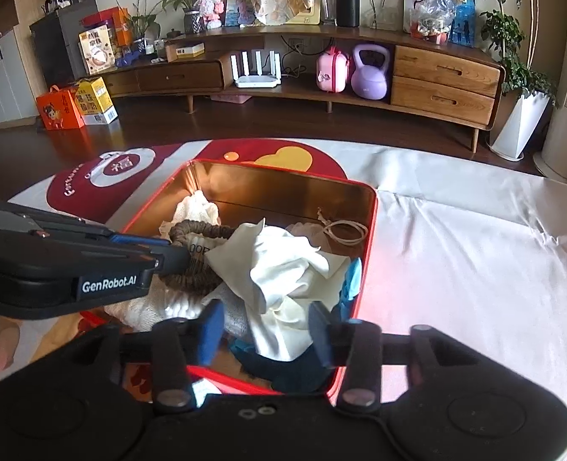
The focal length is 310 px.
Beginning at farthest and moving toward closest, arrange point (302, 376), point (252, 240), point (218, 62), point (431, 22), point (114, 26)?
point (114, 26) > point (218, 62) > point (431, 22) > point (252, 240) > point (302, 376)

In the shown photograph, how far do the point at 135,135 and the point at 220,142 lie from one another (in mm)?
1383

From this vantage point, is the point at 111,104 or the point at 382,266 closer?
the point at 382,266

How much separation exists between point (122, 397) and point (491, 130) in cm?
167.9

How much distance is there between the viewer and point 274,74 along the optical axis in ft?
4.93

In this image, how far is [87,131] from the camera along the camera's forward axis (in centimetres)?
167.6

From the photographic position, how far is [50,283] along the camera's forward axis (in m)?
0.09

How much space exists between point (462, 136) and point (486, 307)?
1.47 meters

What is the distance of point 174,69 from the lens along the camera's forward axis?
1.45m

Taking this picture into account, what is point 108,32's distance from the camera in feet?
4.95

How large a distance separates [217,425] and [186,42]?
5.853 ft

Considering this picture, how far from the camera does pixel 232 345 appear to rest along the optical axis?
18.1cm

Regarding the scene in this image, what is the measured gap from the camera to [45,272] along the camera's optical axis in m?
0.08

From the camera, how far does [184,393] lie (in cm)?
5.6

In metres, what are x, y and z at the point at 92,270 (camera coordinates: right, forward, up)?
(-0.073, 0.104, -0.015)

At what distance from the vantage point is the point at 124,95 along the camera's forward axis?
5.403 feet

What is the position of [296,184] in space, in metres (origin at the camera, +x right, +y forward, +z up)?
(0.011, 0.272, 0.040)

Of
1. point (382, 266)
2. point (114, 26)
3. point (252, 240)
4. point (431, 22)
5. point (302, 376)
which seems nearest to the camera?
point (302, 376)

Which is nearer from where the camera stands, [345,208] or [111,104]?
[345,208]

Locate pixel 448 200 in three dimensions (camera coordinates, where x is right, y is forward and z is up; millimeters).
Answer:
(187, 320, 34)

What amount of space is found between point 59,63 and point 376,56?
2037 millimetres

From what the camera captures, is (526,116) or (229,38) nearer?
(526,116)

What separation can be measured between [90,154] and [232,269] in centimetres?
167.5
